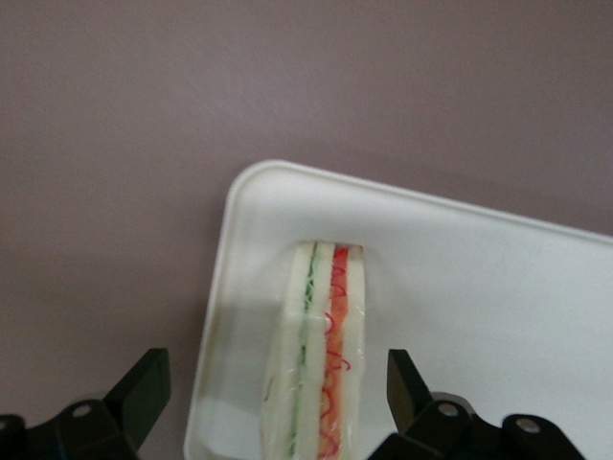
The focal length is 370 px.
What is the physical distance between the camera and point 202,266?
0.276m

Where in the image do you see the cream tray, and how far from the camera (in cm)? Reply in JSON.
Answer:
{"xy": [460, 278], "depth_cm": 27.8}

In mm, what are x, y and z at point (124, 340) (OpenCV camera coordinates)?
(-143, 82, 287)

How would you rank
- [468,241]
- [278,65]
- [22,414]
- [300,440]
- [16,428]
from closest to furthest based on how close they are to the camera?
[16,428] < [300,440] < [278,65] < [468,241] < [22,414]

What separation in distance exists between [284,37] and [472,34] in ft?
0.408

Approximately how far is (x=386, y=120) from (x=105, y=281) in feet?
0.774

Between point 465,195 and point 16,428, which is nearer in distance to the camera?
point 16,428

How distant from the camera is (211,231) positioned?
0.887 ft

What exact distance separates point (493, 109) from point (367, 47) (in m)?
0.097

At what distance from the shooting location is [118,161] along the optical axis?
25.9cm

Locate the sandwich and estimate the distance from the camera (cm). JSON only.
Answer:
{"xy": [320, 359], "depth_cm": 21.9}

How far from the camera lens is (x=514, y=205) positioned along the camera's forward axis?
0.881 feet

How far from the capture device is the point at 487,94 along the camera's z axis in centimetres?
25.2

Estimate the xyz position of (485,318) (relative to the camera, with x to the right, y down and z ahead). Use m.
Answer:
(0.136, 0.065, 0.285)

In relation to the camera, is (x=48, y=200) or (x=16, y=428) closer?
(x=16, y=428)

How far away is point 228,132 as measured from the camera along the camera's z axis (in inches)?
10.09

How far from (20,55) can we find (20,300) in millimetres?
174

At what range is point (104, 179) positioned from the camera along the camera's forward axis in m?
0.261

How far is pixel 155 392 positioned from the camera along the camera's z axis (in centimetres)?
13.5
